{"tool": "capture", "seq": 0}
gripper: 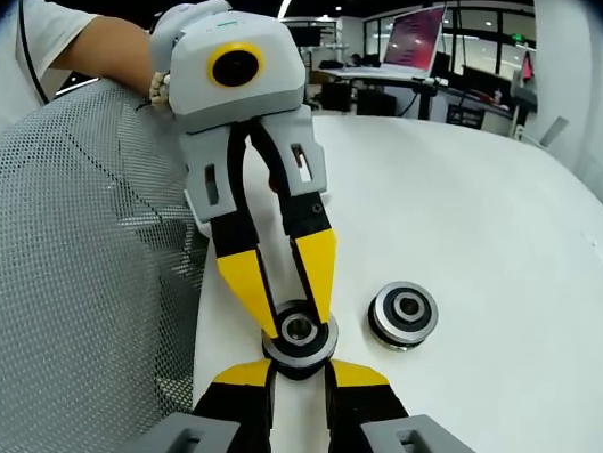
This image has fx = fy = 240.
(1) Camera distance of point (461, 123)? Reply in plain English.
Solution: Measured from the camera, point (461, 123) is 150.4 cm away.
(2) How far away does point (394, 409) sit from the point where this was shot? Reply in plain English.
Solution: The camera sees point (394, 409) at a depth of 5.8 cm.
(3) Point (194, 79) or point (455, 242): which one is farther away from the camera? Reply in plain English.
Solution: Between point (194, 79) and point (455, 242), the more distant from the lens is point (455, 242).
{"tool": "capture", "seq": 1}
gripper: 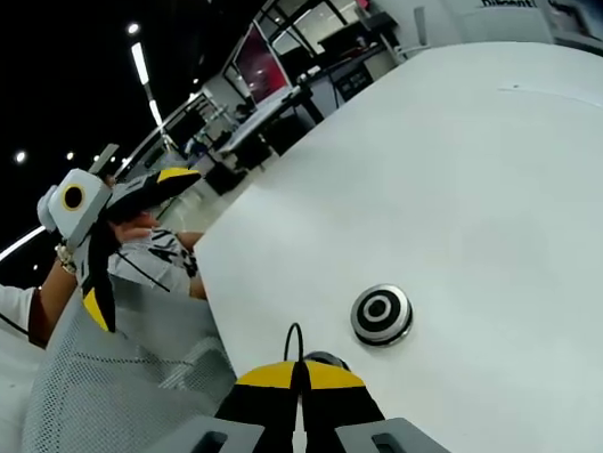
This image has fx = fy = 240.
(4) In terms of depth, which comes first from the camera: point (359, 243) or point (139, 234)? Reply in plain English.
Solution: Of point (359, 243) and point (139, 234), the shallower in depth is point (359, 243).
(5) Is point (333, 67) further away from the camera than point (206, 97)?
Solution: no
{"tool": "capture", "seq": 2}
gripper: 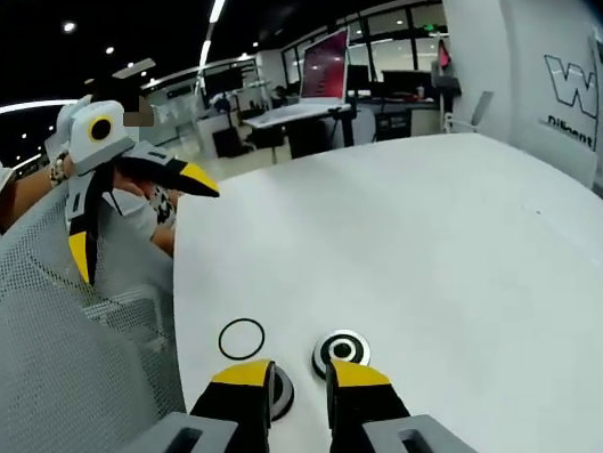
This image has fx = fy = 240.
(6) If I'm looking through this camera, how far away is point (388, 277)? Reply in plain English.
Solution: From the lens, point (388, 277) is about 23.2 cm away.
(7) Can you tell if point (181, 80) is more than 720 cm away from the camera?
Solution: no
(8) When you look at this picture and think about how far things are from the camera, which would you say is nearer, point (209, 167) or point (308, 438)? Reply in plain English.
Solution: Between point (209, 167) and point (308, 438), the lens is nearest to point (308, 438).
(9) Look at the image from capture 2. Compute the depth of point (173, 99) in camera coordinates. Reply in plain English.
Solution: From the lens, point (173, 99) is about 390.9 cm away.
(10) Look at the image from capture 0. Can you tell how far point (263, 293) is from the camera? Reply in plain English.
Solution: Point (263, 293) appears at a camera distance of 11.4 cm.
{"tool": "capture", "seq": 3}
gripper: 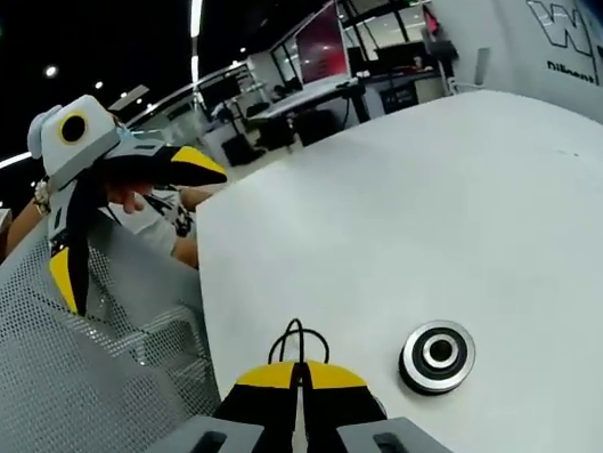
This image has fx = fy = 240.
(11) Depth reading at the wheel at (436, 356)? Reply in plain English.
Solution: In this image, the depth of the wheel at (436, 356) is roughly 9.7 cm.
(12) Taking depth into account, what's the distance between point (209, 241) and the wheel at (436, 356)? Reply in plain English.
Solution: distance from point (209, 241) to the wheel at (436, 356) is roughly 30.4 cm
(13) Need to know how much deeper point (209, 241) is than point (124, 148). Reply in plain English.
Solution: Relative to point (124, 148), point (209, 241) is further back by 15.7 cm.
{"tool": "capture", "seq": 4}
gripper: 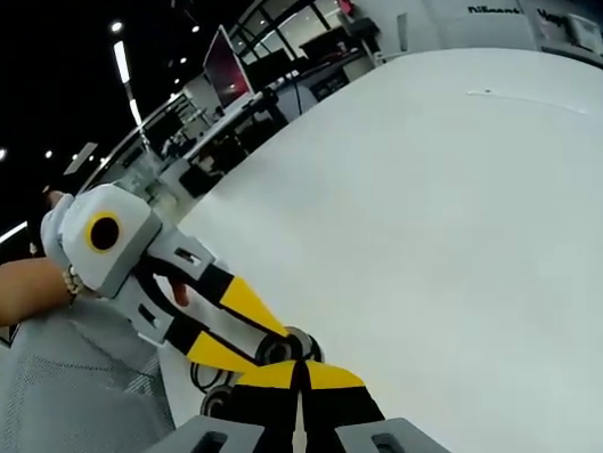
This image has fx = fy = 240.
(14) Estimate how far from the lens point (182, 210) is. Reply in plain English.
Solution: Seen from the camera, point (182, 210) lies at a depth of 326.4 cm.
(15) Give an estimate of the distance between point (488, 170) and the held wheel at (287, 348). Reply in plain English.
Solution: The distance of point (488, 170) from the held wheel at (287, 348) is about 22.2 cm.
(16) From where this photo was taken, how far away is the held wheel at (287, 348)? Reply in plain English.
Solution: The distance between the lens and the held wheel at (287, 348) is 13.2 cm.
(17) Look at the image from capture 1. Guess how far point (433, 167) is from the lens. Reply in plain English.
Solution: The z-distance from the camera to point (433, 167) is 24.0 cm.
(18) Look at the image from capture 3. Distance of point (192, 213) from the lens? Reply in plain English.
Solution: From the lens, point (192, 213) is about 63.8 cm away.
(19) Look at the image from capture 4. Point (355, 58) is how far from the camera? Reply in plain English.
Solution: The camera is separated from point (355, 58) by 171.4 cm.
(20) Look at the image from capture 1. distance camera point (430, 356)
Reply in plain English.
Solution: The camera sees point (430, 356) at a depth of 12.1 cm.
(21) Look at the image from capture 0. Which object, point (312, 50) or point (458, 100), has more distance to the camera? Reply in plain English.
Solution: Between point (312, 50) and point (458, 100), the more distant from the lens is point (312, 50).
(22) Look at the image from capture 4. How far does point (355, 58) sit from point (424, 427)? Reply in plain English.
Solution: From point (424, 427) to point (355, 58) it is 231.4 cm.
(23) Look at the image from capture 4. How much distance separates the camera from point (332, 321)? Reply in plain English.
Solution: Looking through the camera, point (332, 321) is about 15.3 cm away.
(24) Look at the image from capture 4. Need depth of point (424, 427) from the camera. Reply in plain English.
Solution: The distance from the camera to point (424, 427) is 7.6 cm.
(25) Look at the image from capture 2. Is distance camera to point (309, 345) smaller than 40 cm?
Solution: yes
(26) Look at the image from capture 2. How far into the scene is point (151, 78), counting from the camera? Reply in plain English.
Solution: The distance from the camera to point (151, 78) is 345.4 cm.
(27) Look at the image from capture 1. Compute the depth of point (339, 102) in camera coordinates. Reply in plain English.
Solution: Point (339, 102) has a depth from the camera of 175.3 cm.
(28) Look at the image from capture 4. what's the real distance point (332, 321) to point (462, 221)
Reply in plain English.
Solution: The segment joining point (332, 321) and point (462, 221) has a length of 12.1 cm.
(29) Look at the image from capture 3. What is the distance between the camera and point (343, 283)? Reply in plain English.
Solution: Seen from the camera, point (343, 283) lies at a depth of 18.6 cm.
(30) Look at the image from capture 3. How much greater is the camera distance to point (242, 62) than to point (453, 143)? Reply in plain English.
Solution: Point (242, 62) is more remote from the camera than point (453, 143) by 362.9 cm.
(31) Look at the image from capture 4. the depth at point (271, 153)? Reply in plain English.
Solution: The z-distance from the camera to point (271, 153) is 49.5 cm.
